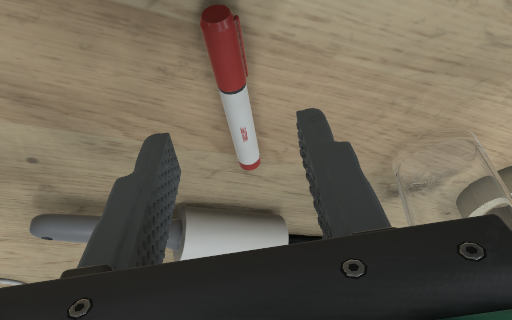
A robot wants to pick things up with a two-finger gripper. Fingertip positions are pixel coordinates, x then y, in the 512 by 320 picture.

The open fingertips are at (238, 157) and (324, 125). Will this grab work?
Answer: No

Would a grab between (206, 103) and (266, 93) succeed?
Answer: Yes

